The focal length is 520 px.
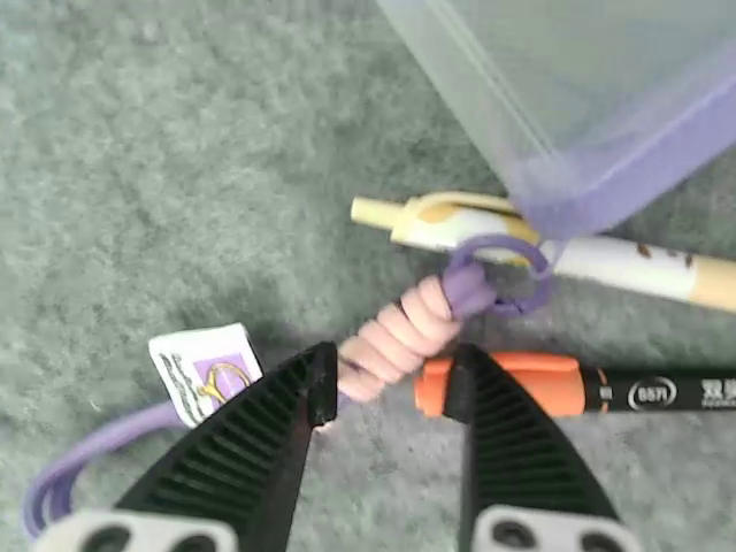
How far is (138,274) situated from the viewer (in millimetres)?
154

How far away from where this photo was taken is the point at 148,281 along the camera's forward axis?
0.506 ft

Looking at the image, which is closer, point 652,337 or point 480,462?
point 480,462

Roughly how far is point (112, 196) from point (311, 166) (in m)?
0.057

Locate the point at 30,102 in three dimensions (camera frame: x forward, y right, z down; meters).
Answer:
(0.136, -0.086, -0.044)

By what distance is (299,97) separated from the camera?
0.127 m

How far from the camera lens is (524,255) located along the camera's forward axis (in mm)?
125

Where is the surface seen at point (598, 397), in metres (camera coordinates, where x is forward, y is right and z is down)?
(0.130, 0.059, 0.031)

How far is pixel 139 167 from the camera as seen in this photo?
0.141 metres

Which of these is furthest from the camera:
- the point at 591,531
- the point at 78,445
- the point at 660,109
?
the point at 78,445

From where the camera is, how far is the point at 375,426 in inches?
6.18

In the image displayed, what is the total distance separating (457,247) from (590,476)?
0.196ft

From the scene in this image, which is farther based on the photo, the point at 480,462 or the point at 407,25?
the point at 407,25

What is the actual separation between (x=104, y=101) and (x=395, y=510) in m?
0.145

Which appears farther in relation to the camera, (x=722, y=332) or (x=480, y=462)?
(x=722, y=332)

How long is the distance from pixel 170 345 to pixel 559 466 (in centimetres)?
10.8

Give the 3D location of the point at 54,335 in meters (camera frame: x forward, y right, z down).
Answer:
(0.167, -0.098, 0.020)

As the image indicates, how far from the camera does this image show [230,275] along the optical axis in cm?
15.0

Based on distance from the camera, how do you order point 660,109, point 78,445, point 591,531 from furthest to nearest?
point 78,445 > point 660,109 > point 591,531

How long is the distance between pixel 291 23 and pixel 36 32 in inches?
2.54

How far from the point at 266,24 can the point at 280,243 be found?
54 millimetres

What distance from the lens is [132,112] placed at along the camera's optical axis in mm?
134

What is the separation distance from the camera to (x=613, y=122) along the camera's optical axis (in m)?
0.121
